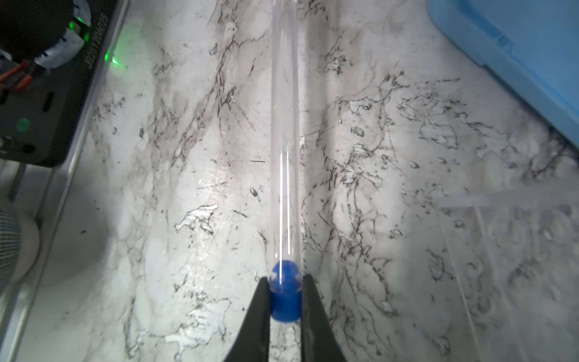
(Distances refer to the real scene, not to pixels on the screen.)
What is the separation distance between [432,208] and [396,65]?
94 mm

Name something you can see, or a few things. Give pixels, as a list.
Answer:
- slender clear tube (284, 125)

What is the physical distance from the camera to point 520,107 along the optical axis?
0.13 m

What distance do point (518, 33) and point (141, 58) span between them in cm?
26.8

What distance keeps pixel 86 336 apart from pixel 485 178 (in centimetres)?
26.9

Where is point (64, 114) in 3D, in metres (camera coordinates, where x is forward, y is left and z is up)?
(0.150, 0.160, 0.040)

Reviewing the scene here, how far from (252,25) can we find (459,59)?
0.492ft

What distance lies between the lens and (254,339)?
61mm

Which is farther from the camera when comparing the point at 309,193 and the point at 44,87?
the point at 44,87

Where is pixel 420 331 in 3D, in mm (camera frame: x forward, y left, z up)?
(115, -79, -84)

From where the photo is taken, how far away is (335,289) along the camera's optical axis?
0.401ft

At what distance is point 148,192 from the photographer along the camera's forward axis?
143 millimetres

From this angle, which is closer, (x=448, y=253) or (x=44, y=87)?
(x=448, y=253)

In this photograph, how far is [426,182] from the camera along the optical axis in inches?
5.03

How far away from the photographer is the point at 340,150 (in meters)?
0.14

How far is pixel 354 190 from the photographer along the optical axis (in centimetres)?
13.1

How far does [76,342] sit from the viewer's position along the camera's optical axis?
13.0cm
